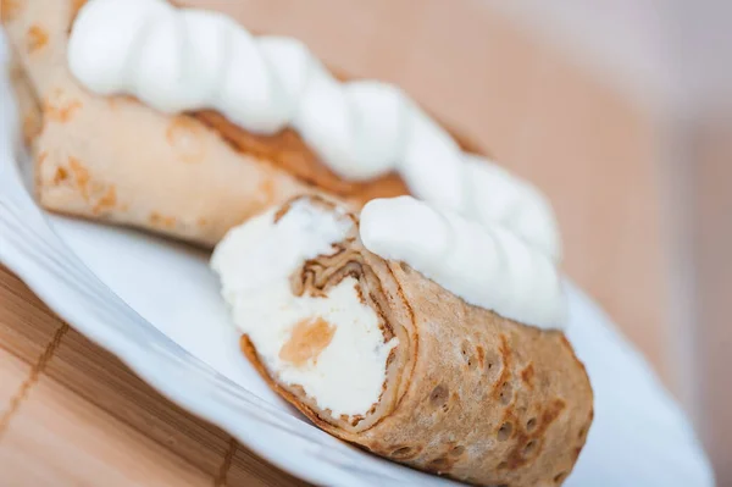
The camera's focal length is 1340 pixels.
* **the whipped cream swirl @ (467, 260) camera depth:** 0.29m
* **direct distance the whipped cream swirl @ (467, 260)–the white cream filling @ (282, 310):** 0.04m
